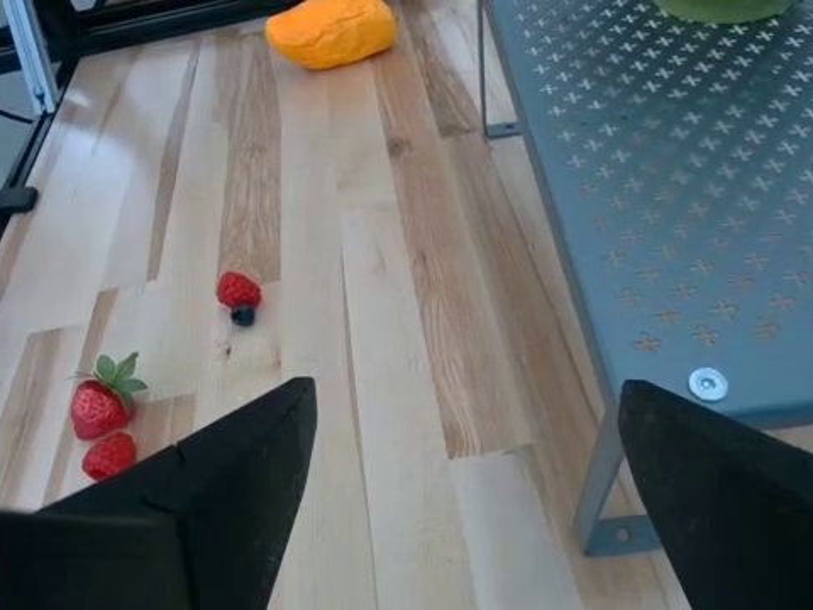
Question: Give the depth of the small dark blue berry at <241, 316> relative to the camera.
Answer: 0.35 m

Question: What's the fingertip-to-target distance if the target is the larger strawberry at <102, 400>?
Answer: 0.27 m

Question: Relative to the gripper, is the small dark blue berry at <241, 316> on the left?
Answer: yes

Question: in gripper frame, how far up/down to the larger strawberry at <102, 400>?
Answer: down 0.10 m

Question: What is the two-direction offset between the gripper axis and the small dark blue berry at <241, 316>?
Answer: left 0.12 m, down 0.07 m

